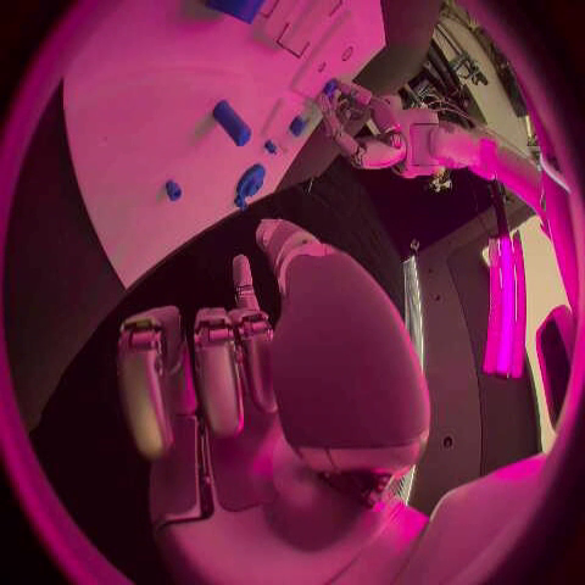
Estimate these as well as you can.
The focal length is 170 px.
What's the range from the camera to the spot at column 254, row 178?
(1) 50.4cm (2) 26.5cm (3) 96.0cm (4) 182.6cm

(2)

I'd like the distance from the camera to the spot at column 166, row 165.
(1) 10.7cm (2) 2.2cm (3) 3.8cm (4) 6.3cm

(1)

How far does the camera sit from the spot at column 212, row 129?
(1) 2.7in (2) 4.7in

(2)

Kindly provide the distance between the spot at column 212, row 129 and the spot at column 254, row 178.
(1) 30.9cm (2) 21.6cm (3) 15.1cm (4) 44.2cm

(3)

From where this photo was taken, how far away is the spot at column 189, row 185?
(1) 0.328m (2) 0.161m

(2)

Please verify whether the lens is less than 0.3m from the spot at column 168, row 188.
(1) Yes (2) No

(1)

